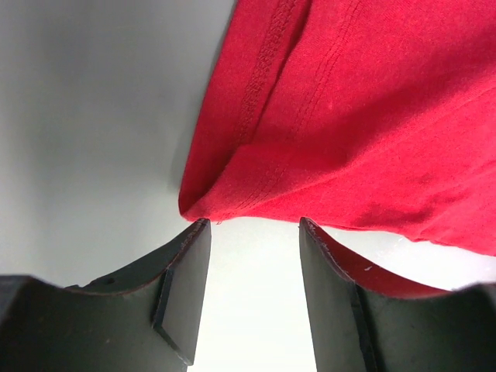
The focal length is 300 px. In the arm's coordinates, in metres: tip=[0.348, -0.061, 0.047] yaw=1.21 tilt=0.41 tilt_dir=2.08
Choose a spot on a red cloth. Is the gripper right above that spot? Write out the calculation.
Red cloth: pixel (349, 112)
Where the gripper would land: (248, 211)
Gap right in the picture ≈ 0.059 m
Gap up in the picture ≈ 0.044 m
Picture right, in the arm's axes = (cos(yaw), sin(yaw)) = (cos(1.21), sin(1.21)) = (0.353, 0.936)
Picture up, in the arm's axes = (-sin(yaw), cos(yaw)) = (-0.936, 0.353)
Move = gap right × picture right + gap up × picture up = 0.059 × (0.353, 0.936) + 0.044 × (-0.936, 0.353) = (-0.020, 0.071) m
New position = tip + move = (0.348, -0.061) + (-0.020, 0.071) = (0.328, 0.010) m
Length of the move = √((-0.020)² + 0.071²) = 0.074 m
Lined up (within 0.02 m)? 0.074 ≥ 0.02, so no
